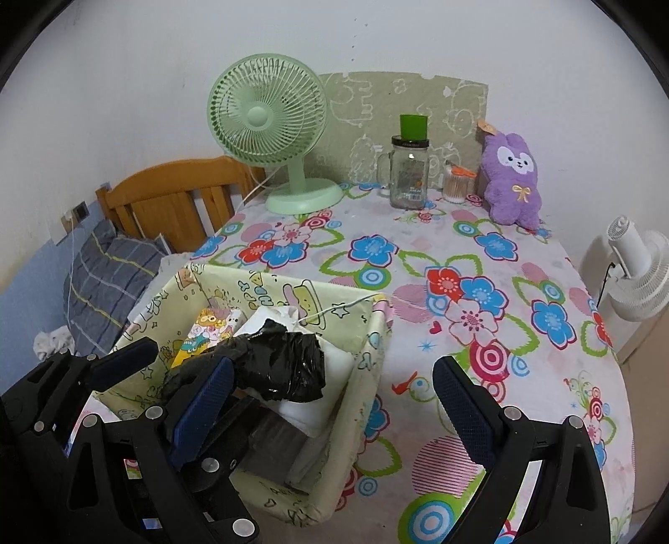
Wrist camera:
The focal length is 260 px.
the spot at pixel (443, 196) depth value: 0.523 meters
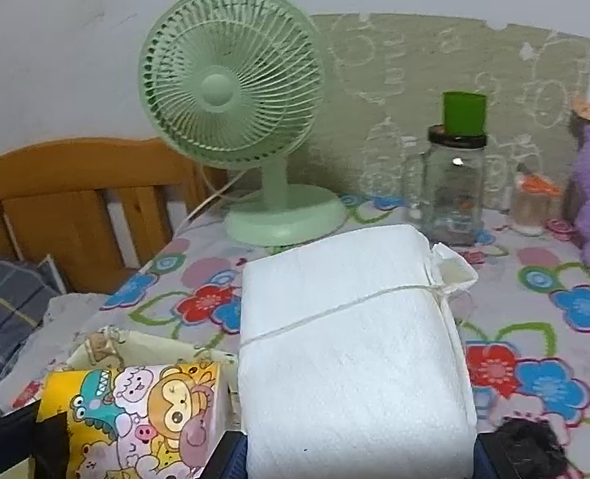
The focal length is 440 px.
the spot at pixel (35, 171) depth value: 0.888 meters
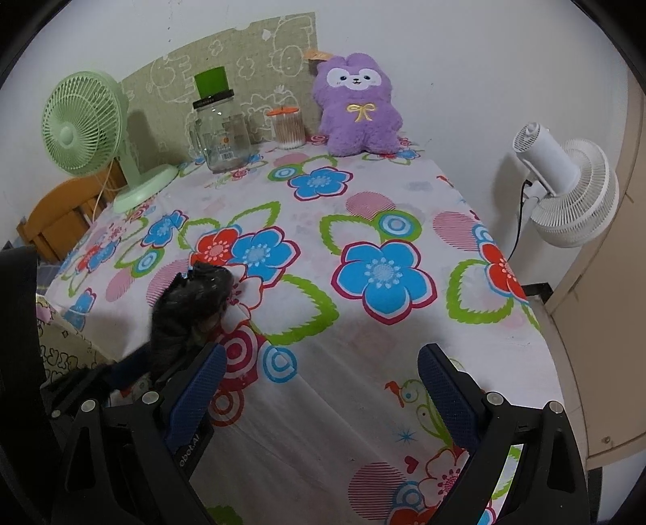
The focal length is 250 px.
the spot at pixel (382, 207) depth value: 0.255 meters
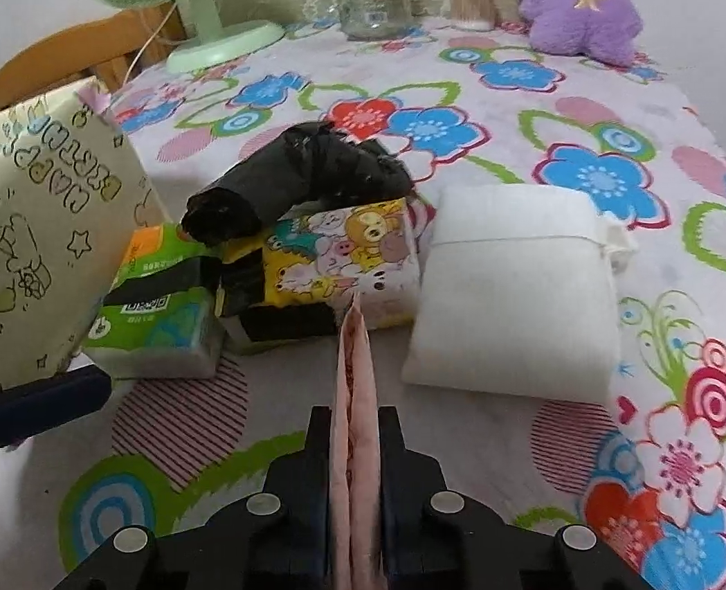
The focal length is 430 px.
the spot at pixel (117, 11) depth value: 0.575 meters
